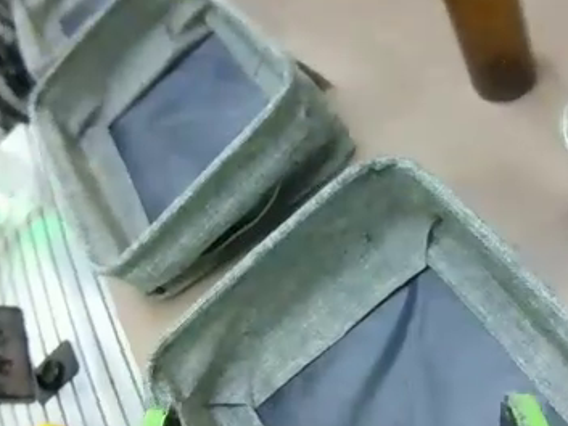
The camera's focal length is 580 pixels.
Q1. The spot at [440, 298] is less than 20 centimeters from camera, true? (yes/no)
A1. No

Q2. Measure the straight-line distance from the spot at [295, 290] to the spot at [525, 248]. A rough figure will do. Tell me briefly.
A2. roughly 16 centimeters

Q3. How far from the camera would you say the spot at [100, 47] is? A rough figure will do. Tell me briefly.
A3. About 60 centimeters from the camera.

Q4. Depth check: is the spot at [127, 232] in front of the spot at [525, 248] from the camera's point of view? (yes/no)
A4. No

